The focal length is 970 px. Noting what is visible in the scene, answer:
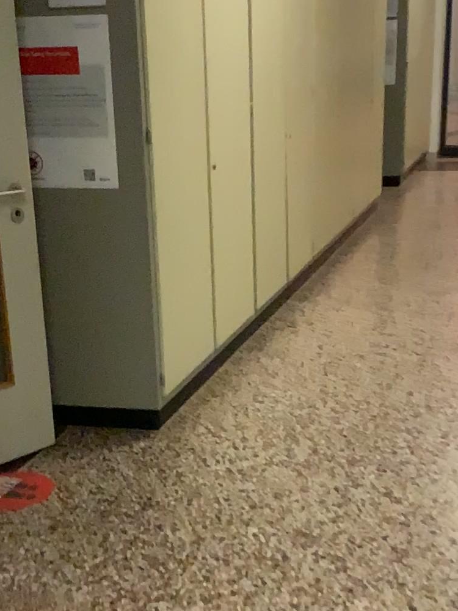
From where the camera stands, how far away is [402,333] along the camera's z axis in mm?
4897

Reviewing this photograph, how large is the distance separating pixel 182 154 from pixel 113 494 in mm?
1327

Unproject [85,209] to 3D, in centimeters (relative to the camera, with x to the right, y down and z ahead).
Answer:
(-53, -35, 358)

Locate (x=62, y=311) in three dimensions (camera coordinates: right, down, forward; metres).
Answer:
(-0.64, 0.02, 3.71)

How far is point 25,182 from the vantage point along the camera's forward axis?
11.2 ft

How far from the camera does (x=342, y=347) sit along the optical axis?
15.5 ft

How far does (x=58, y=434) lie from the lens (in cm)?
376

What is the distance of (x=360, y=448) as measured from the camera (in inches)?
142

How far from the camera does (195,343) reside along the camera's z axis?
412 centimetres

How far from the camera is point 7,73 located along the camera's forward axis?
10.8ft

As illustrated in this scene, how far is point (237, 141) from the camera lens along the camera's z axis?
4449 mm

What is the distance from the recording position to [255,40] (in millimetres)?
4633

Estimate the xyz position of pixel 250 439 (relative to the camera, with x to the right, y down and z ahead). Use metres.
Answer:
(0.08, 0.51, 3.71)
